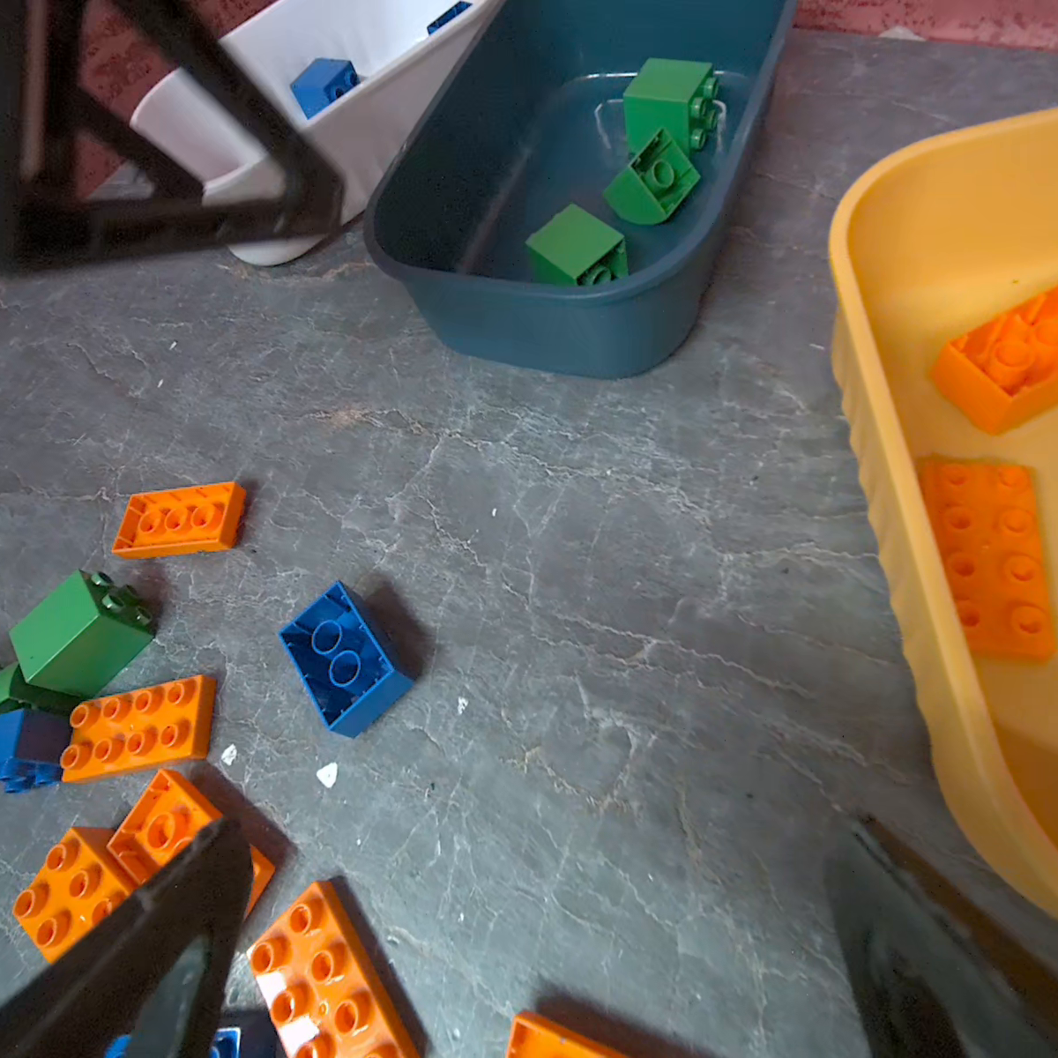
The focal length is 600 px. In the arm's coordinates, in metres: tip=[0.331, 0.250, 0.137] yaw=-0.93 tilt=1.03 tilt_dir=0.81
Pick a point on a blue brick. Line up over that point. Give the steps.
Blue brick: at (338, 648)
Going straight down, the gripper lands at: (621, 872)
Gap right in the picture ≈ -0.104 m
Gap up in the picture ≈ 0.074 m
Picture right, in the arm's axes = (cos(yaw), sin(yaw)) = (cos(-0.93), sin(-0.93)) = (0.598, -0.802)
Picture up, in the arm's axes = (-sin(yaw), cos(yaw)) = (0.802, 0.598)
Move = gap right × picture right + gap up × picture up = -0.104 × (0.598, -0.802) + 0.074 × (0.802, 0.598) = (-0.003, 0.128) m
Target = tip + move = (0.331, 0.250) + (-0.003, 0.128) = (0.328, 0.378) m
Distance to move = √((-0.003)² + 0.128²) = 0.128 m
Lined up before the move (within 0.02 m)? 0.128 ≥ 0.02, so no
